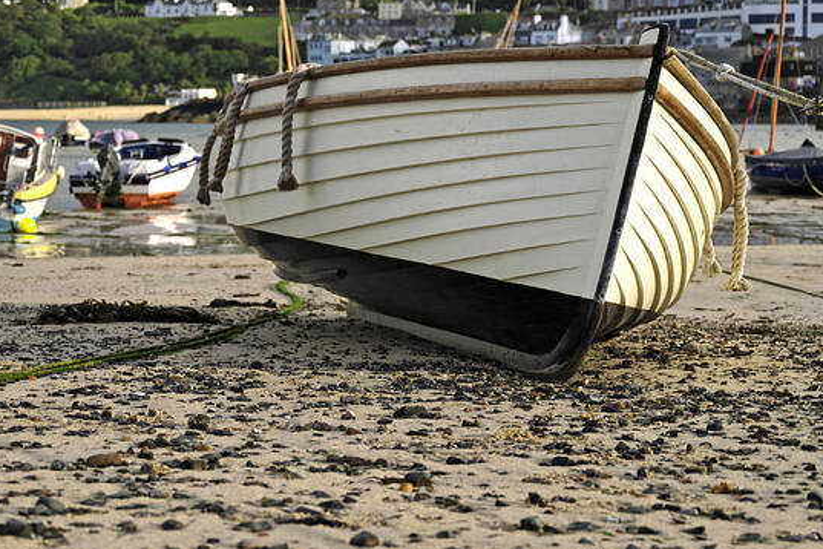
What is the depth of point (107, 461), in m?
5.371
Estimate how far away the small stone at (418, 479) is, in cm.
518.8
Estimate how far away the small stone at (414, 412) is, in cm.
660.5
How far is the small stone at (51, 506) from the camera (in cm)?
462.5
